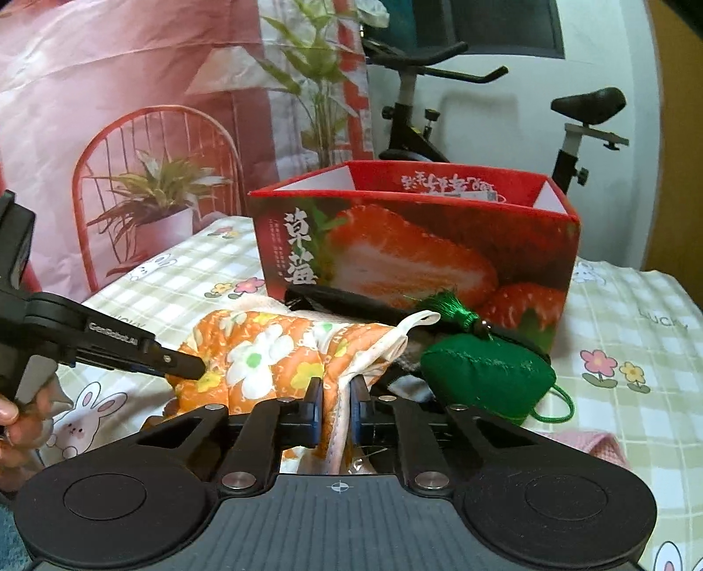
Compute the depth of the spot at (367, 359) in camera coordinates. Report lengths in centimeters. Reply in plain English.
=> Its depth is about 13.1 cm.
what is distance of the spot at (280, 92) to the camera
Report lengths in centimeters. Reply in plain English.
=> About 83.7 cm from the camera.
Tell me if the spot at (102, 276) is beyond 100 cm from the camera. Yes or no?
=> no
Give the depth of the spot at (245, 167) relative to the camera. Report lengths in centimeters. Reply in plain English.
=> Maybe 86.0 cm.
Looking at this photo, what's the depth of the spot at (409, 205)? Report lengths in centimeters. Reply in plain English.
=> Looks like 27.9 cm.
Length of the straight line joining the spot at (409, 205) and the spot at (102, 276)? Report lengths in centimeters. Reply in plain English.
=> It comes to 74.1 cm.
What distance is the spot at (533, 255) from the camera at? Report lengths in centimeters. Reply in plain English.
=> Looks like 24.4 cm.
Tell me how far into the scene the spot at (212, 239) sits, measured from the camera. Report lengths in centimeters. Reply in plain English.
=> 69.8 cm or so.
